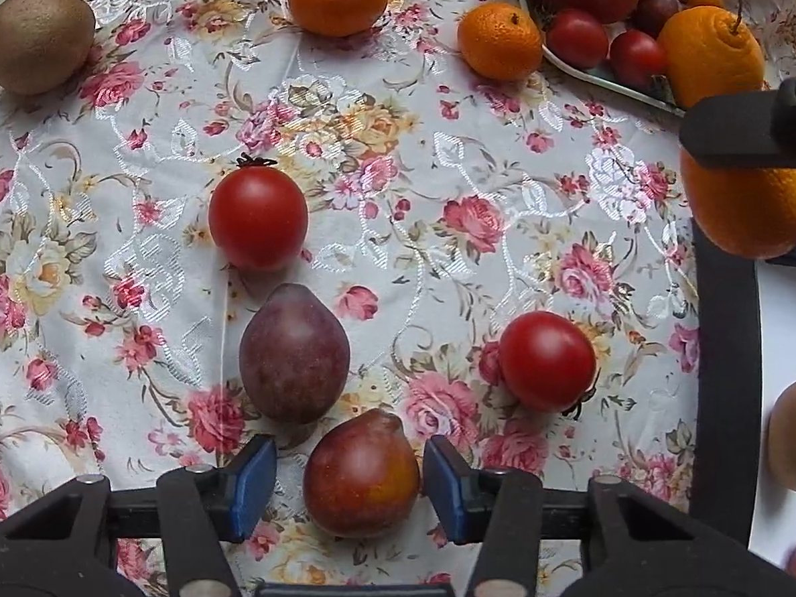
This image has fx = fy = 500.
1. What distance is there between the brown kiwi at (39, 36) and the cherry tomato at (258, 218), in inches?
Close to 5.0 in.
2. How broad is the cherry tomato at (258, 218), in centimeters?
It measures about 3.5 cm.
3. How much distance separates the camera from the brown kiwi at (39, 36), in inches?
5.7 in from the camera.
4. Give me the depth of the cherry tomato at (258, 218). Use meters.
The cherry tomato at (258, 218) sits about 0.151 m away.
